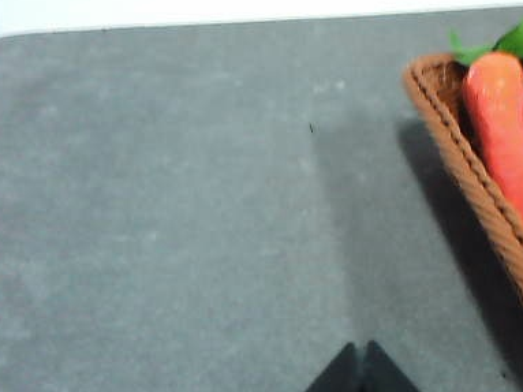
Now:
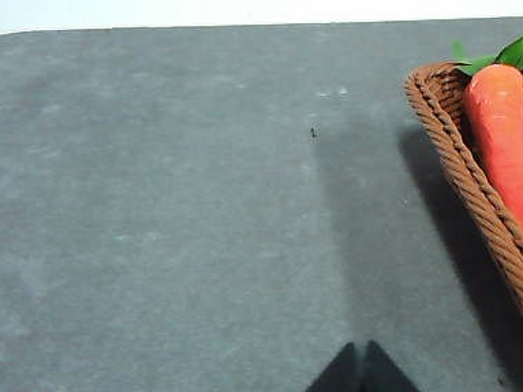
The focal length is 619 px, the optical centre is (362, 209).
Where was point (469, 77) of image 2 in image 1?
[466, 67]
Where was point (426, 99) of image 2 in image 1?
[424, 90]
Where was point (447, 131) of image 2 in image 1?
[445, 123]
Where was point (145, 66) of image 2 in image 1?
[142, 65]
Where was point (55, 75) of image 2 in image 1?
[52, 77]
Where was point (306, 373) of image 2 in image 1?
[309, 370]
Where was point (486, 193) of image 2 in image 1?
[485, 184]
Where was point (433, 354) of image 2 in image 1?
[435, 348]
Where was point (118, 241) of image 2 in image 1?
[118, 242]
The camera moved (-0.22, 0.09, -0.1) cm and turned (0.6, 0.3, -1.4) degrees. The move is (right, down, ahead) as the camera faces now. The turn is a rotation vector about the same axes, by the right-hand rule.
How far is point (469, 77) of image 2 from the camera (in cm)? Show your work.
Same point in image 1: (466, 67)
Lens distortion: small
Corrected for the turn = (466, 67) rotated by (-0.6, -0.3, 1.4) degrees = (466, 76)
Parallax in x = 466 - 469 = -3 px, too small to triangulate
Depth by eye: about 42.2 cm
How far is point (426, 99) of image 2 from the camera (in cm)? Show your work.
Same point in image 1: (424, 90)
Lens distortion: small
Corrected for the turn = (424, 90) rotated by (-0.6, -0.3, 1.4) degrees = (423, 98)
Parallax in x = 423 - 426 = -3 px, too small to triangulate
Depth by eye: about 37.7 cm
